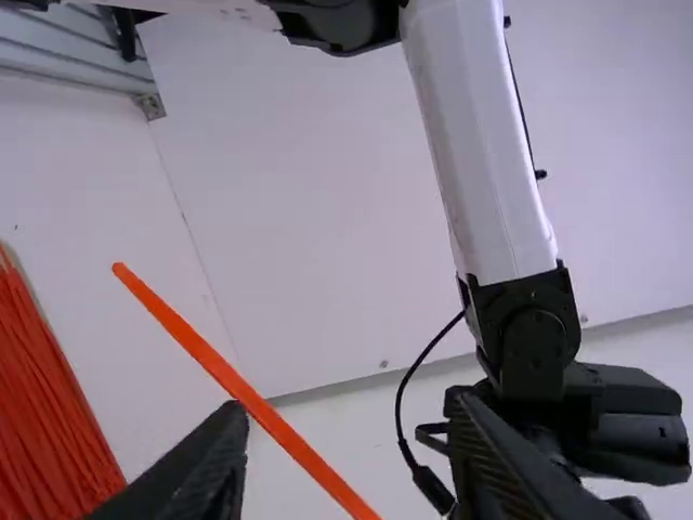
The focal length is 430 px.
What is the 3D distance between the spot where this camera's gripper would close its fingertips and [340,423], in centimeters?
79.0

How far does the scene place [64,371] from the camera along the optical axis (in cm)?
45.8

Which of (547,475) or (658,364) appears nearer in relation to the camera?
(547,475)

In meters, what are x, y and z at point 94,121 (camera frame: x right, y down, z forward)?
(-0.376, -0.212, 0.624)

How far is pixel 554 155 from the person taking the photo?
2.516 feet

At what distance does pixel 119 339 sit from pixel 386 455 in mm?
462

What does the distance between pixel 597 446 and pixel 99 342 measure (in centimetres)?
53.5

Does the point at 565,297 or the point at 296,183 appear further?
the point at 296,183

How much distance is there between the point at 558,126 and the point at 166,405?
801mm

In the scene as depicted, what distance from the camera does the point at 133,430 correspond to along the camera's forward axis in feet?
1.800

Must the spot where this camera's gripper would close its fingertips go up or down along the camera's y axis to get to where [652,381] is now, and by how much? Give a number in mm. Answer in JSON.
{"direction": "down", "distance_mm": 40}

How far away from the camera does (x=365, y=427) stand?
80.5 cm

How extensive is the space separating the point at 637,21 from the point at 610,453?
754 mm

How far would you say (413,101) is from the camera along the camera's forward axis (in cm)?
74.9

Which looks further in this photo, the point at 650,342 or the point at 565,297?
the point at 650,342

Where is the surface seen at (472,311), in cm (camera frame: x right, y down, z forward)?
(7.9, 3.0, 27.0)

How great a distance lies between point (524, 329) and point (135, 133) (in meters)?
0.719

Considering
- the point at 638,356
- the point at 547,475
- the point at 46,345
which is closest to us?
the point at 547,475

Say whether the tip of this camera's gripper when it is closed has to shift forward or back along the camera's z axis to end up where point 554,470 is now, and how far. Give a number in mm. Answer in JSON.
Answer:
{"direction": "back", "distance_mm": 34}

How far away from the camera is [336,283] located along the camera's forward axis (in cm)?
85.3

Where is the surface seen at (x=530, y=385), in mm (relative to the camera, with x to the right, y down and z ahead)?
(110, 72, 255)

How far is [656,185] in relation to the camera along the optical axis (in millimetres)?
775

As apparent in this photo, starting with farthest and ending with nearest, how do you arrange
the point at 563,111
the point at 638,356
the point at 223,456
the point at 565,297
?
1. the point at 638,356
2. the point at 563,111
3. the point at 565,297
4. the point at 223,456

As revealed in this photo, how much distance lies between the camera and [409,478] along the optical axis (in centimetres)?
66.6

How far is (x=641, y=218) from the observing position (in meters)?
0.793

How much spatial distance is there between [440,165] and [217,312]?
70.6 centimetres

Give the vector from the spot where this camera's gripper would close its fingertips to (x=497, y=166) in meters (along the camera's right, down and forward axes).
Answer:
(0.086, -0.092, 0.150)
